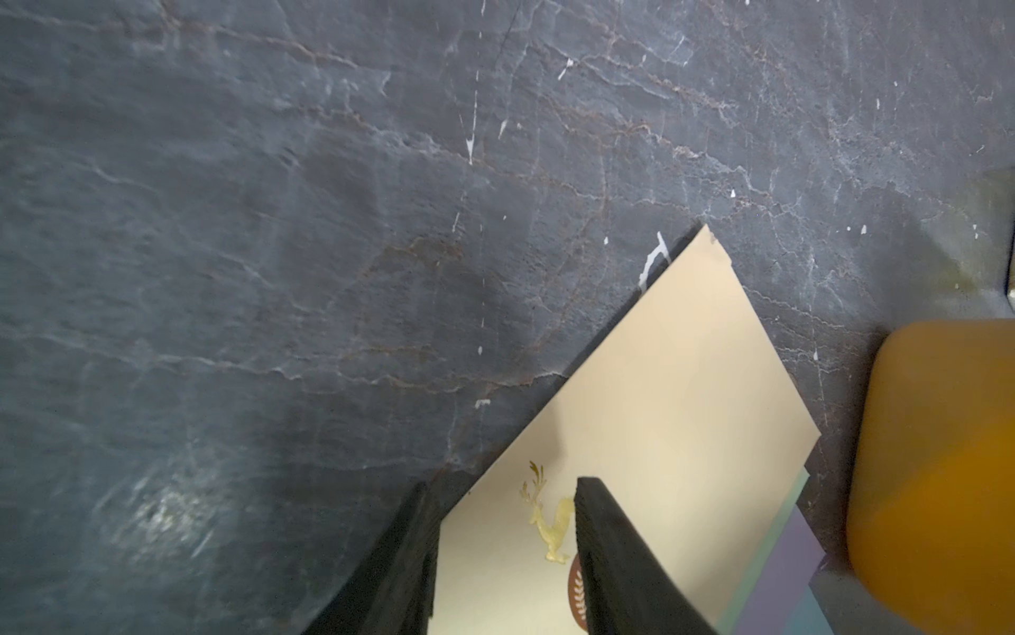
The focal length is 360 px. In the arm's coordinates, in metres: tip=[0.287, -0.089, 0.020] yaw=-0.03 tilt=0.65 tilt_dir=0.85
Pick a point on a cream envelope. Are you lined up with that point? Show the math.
Cream envelope: at (678, 415)
Going straight down, the gripper lands at: (492, 489)
Gap right in the image ≈ 0.076 m
Gap up in the image ≈ 0.011 m
Image right, in the arm's axes = (cos(yaw), sin(yaw)) = (cos(-0.03), sin(-0.03)) = (1.000, -0.030)
Image up, in the arm's axes = (-sin(yaw), cos(yaw)) = (0.030, 1.000)
Move = gap right × image right + gap up × image up = 0.076 × (1.000, -0.030) + 0.011 × (0.030, 1.000) = (0.076, 0.009) m
New position = tip + move = (0.287, -0.089) + (0.076, 0.009) = (0.363, -0.080) m
Distance to move = √(0.076² + 0.009²) = 0.077 m
Lined up (within 0.02 m)? 0.077 ≥ 0.02, so no
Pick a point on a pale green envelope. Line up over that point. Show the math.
Pale green envelope: at (752, 574)
Going straight down, the gripper lands at: (492, 489)
Gap right in the image ≈ 0.123 m
Gap up in the image ≈ -0.058 m
Image right, in the arm's axes = (cos(yaw), sin(yaw)) = (cos(-0.03), sin(-0.03)) = (1.000, -0.030)
Image up, in the arm's axes = (-sin(yaw), cos(yaw)) = (0.030, 1.000)
Move = gap right × image right + gap up × image up = 0.123 × (1.000, -0.030) + (-0.058) × (0.030, 1.000) = (0.121, -0.062) m
New position = tip + move = (0.287, -0.089) + (0.121, -0.062) = (0.408, -0.151) m
Distance to move = √(0.121² + (-0.062)²) = 0.136 m
Lined up to begin with (within 0.02 m)? 0.136 ≥ 0.02, so no
